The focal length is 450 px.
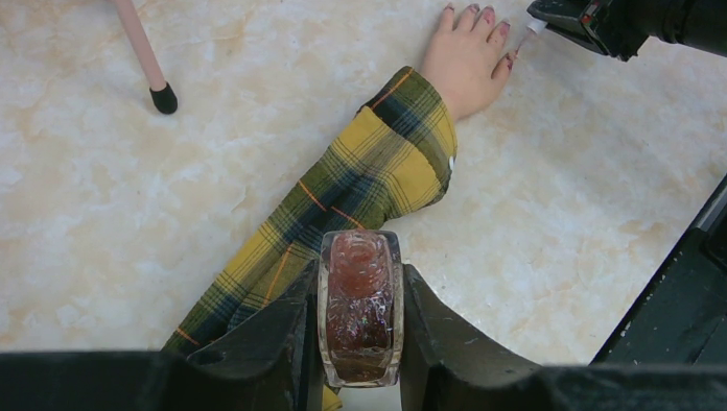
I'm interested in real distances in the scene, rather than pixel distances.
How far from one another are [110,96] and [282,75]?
0.517 feet

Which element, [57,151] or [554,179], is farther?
[554,179]

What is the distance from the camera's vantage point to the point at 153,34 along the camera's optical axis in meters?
0.440

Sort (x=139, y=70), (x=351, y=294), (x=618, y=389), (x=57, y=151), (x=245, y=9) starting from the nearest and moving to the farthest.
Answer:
(x=618, y=389)
(x=351, y=294)
(x=57, y=151)
(x=139, y=70)
(x=245, y=9)

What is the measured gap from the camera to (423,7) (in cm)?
50.8

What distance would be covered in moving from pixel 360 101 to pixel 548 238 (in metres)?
0.222

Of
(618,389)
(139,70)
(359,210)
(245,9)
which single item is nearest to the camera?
(618,389)

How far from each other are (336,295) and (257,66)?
0.384 meters

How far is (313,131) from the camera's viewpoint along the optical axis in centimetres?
42.6

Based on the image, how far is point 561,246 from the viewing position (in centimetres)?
42.1

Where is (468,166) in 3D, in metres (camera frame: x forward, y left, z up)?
(0.439, -0.101, 0.038)

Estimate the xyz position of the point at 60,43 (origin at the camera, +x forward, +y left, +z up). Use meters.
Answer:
(0.420, 0.285, 0.152)

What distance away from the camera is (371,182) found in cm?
35.3

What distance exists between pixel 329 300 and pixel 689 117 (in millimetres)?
563

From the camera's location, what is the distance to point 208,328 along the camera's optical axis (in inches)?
12.21

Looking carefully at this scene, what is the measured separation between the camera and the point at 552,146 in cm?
46.3

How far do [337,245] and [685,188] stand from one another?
1.622 feet

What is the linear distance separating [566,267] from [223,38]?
39.8 cm

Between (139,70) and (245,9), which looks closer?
(139,70)

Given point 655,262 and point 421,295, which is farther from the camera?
point 655,262

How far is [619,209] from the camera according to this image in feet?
1.466

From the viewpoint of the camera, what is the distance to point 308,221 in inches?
13.74

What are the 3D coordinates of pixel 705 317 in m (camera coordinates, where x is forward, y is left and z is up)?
(0.411, -0.315, -0.104)
